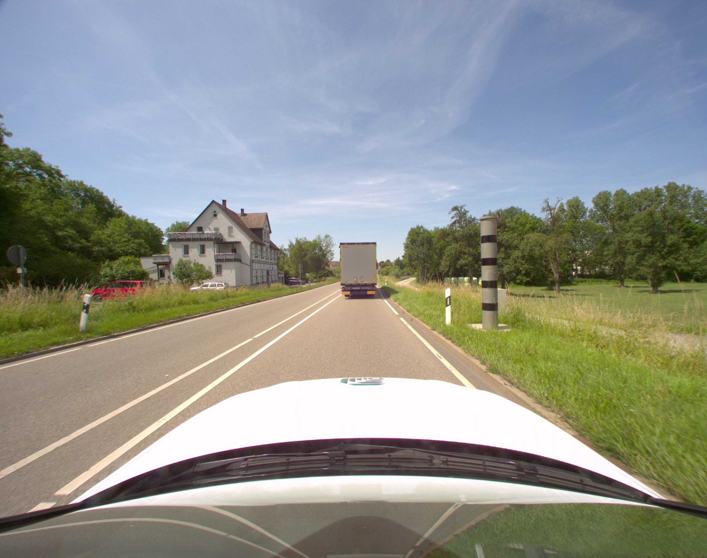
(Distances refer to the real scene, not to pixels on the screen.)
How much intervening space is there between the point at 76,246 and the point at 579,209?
107380 mm

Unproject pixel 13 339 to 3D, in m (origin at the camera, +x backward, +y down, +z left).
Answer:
(-5.96, 1.38, 7.77)

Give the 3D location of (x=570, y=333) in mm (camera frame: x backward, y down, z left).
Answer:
(-5683, 1188, -4554)

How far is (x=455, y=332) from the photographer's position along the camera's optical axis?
19.4 ft

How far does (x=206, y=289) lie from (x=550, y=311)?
16.5m

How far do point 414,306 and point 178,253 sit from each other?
133 feet

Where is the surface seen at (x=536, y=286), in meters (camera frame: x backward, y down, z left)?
(-58.69, 1.96, -39.46)

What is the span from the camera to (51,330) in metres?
6.87

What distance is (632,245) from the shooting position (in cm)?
4131

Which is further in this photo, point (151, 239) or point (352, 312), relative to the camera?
point (151, 239)

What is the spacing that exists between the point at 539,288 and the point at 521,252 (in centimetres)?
2899

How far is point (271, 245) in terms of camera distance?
54205 millimetres

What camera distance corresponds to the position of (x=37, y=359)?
5274 mm

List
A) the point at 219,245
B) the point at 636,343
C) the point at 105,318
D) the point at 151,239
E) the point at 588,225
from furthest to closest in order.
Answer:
the point at 151,239, the point at 588,225, the point at 219,245, the point at 105,318, the point at 636,343

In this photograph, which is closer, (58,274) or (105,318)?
(105,318)

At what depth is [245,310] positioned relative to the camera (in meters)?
13.0

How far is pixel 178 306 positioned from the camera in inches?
494

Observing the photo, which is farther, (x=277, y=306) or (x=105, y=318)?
(x=277, y=306)

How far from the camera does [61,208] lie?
48365 millimetres

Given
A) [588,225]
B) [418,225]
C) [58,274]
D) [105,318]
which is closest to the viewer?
[105,318]

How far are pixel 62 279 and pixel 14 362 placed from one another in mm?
31272

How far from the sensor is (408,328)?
26.0ft

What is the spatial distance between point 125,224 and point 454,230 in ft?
248
